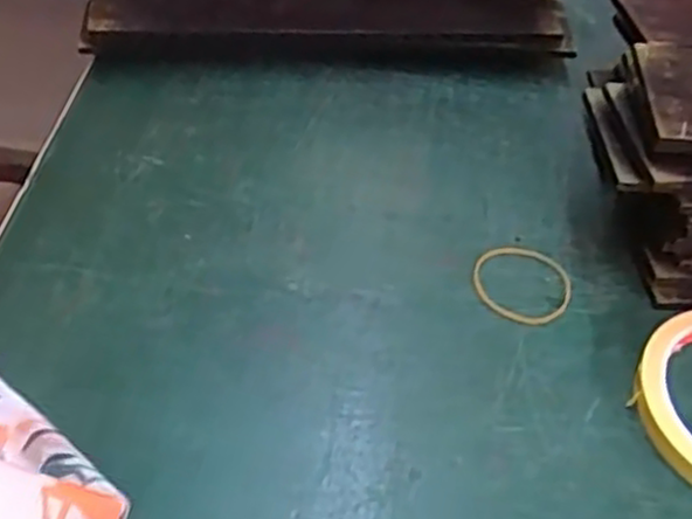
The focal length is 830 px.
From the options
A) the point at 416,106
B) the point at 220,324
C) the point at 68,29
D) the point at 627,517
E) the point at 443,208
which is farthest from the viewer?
the point at 68,29

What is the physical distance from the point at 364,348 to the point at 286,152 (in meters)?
0.129

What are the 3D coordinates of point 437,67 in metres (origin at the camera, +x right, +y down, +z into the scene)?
(0.054, -0.114, 0.495)

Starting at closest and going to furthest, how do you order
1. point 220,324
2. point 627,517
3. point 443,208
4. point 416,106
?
point 627,517 < point 220,324 < point 443,208 < point 416,106

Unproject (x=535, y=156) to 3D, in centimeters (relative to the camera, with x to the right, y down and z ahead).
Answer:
(10.3, -5.6, 45.3)

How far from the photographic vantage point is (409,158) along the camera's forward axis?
440 mm

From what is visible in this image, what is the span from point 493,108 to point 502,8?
0.072 m

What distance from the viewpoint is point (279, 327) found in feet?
1.160

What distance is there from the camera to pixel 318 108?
0.457 m

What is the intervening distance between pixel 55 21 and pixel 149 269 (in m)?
0.762

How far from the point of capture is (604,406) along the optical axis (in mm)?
338

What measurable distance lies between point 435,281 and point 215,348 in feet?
0.348

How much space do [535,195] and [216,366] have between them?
0.192 meters

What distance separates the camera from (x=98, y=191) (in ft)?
1.319

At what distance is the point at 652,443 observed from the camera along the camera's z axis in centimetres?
32.7

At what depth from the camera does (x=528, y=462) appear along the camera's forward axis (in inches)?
12.51

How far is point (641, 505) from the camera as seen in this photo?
308 millimetres

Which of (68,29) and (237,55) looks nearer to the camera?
(237,55)

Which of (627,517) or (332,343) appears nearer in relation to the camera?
(627,517)

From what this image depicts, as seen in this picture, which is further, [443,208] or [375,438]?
[443,208]

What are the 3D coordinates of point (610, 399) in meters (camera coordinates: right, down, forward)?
(0.108, 0.057, 0.340)

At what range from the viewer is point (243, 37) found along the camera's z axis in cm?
46.8

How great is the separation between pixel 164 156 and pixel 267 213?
0.210 feet
